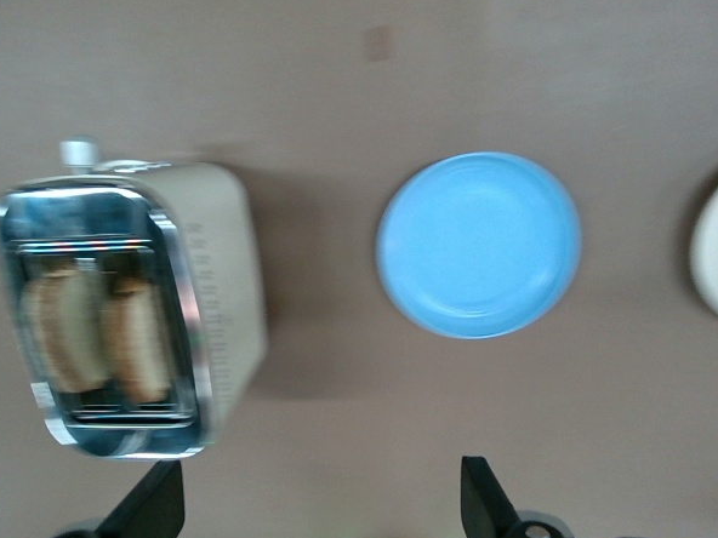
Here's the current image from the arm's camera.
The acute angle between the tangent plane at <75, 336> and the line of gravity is 3°.
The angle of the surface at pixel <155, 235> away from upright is 82°.
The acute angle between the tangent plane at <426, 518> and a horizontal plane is 0°.
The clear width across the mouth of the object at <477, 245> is 18.9 cm.
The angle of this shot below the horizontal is 73°.
